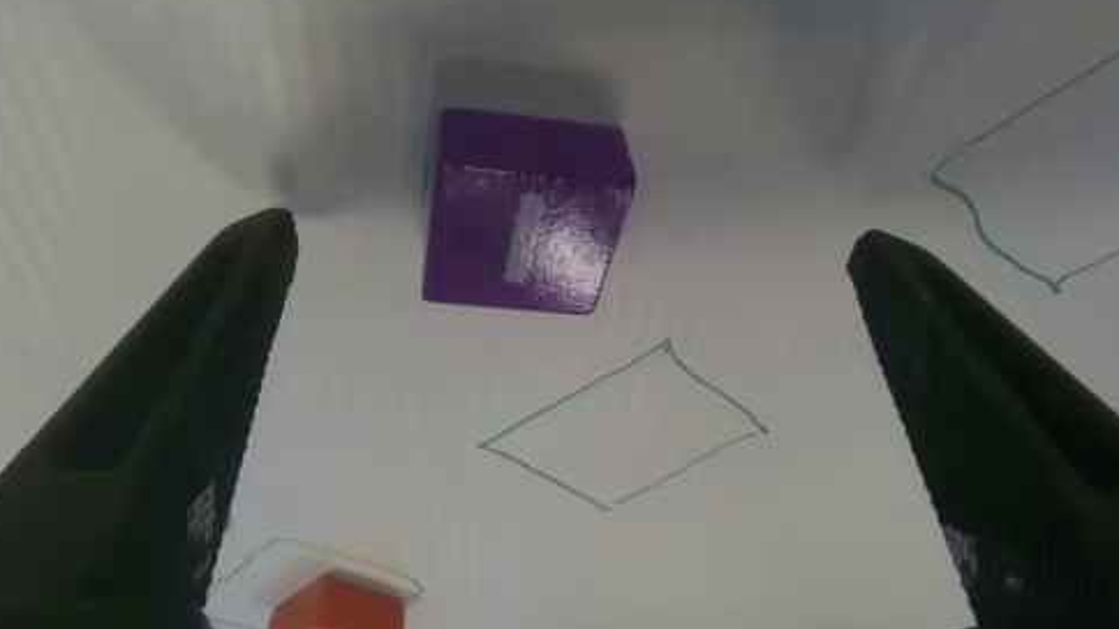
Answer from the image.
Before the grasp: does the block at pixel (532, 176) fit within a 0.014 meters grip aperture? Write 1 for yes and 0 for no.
0
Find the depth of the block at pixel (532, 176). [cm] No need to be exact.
11 centimeters
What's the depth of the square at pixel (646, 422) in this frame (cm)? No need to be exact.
18 centimeters
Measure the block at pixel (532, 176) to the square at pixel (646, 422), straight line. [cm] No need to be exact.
9 centimeters
